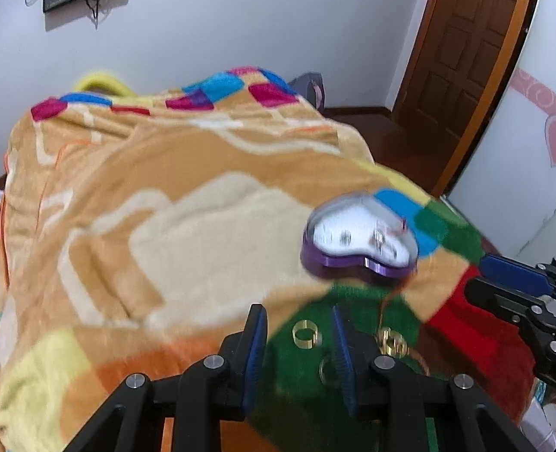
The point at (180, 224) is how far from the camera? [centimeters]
25.0
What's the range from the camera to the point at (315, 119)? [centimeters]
61.9
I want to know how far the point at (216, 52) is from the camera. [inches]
44.8
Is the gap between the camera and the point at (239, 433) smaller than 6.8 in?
Yes.
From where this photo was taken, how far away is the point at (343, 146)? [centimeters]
52.3
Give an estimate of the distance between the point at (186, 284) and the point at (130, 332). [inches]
2.6
